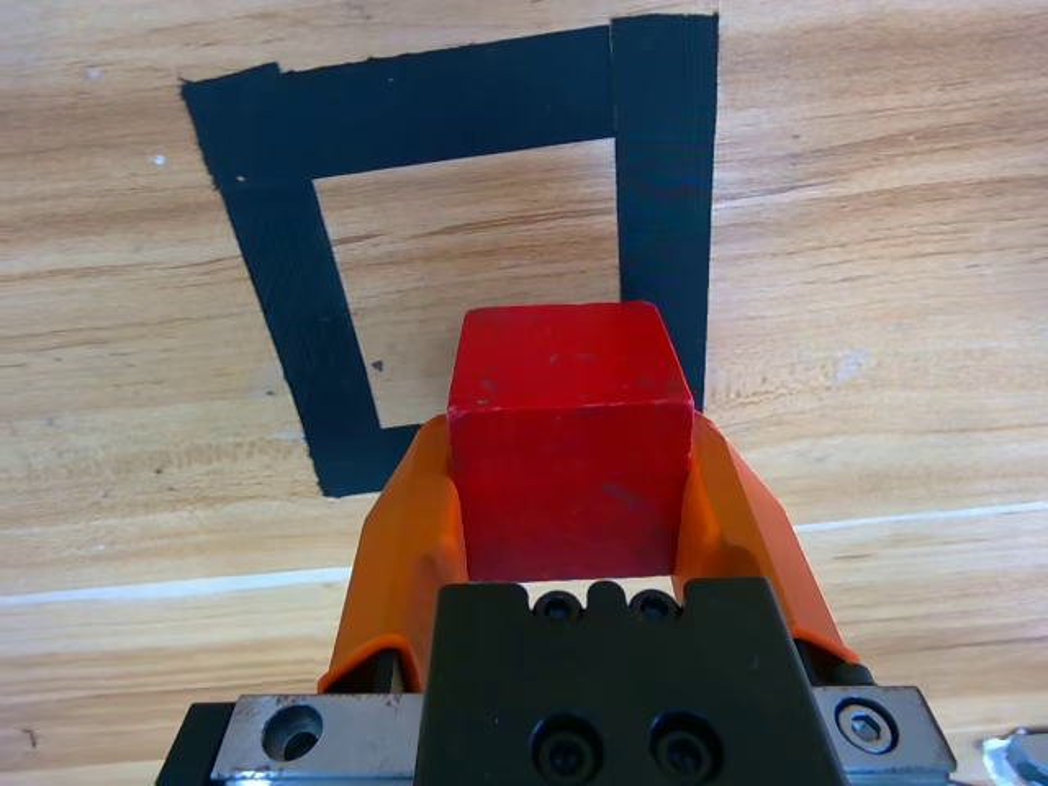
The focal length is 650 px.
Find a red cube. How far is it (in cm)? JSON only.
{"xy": [569, 405], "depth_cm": 10.4}
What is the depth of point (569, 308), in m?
0.134
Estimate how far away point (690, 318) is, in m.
0.149
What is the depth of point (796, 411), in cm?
16.3
